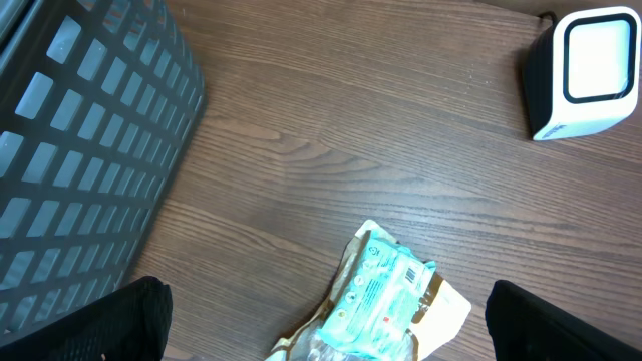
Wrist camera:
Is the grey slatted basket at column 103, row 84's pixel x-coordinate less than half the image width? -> yes
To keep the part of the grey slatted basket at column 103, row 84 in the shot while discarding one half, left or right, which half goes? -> right
